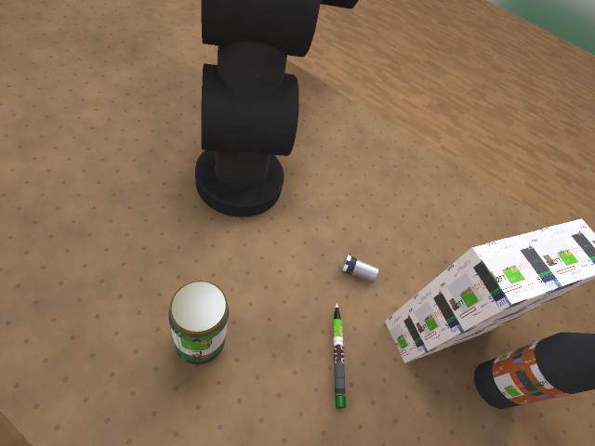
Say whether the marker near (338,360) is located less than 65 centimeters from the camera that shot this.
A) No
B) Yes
B) Yes

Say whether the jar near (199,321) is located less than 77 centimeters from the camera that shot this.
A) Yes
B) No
A) Yes

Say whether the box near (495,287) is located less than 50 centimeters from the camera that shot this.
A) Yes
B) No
A) Yes

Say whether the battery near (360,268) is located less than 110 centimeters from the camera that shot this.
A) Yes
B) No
A) Yes

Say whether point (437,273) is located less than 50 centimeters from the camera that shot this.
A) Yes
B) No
B) No

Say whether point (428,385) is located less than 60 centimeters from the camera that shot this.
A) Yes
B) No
A) Yes

